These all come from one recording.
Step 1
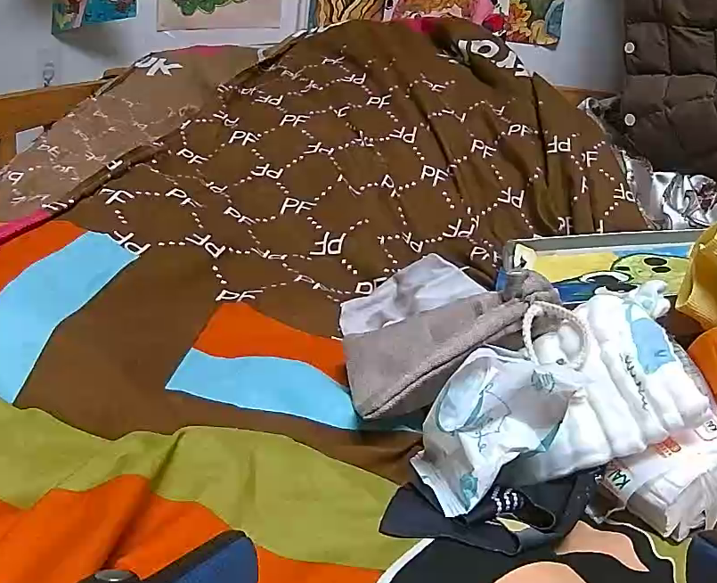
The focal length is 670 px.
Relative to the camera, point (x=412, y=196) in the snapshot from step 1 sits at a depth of 79.7 centimetres.
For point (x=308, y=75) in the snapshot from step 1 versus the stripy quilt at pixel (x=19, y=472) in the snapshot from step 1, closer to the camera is the stripy quilt at pixel (x=19, y=472) in the snapshot from step 1.
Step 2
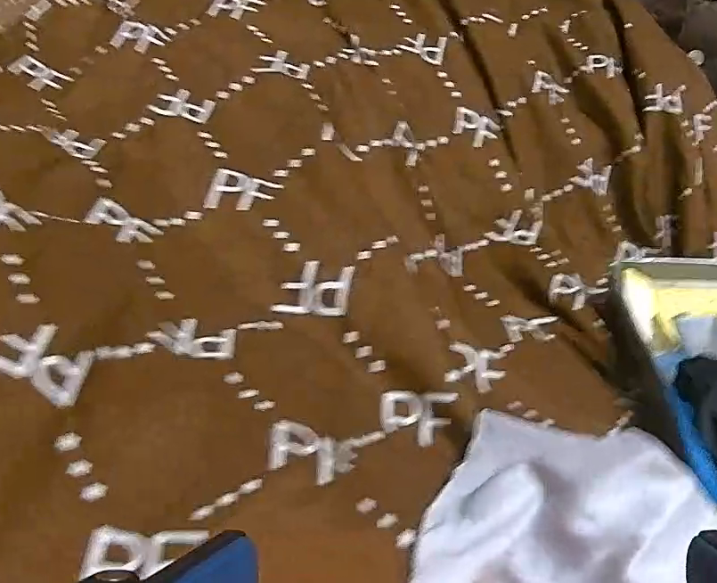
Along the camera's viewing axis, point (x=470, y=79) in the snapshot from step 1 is 95.6 centimetres out.
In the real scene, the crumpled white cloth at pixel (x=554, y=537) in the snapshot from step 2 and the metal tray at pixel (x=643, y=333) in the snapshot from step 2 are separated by 18.9 centimetres, point to point.
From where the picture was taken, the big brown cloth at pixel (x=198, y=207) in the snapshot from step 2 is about 32.7 centimetres away.
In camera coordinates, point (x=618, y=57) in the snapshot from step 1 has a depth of 135.0 centimetres.
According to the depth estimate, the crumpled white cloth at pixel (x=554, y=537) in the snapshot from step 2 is 19.8 centimetres from the camera.
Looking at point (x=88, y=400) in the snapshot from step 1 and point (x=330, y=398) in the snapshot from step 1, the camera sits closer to point (x=88, y=400) in the snapshot from step 1.
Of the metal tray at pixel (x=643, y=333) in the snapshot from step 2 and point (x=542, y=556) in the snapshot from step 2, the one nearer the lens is point (x=542, y=556) in the snapshot from step 2.
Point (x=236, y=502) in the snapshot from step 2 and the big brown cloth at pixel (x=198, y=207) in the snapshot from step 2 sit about 17.2 centimetres from each other.
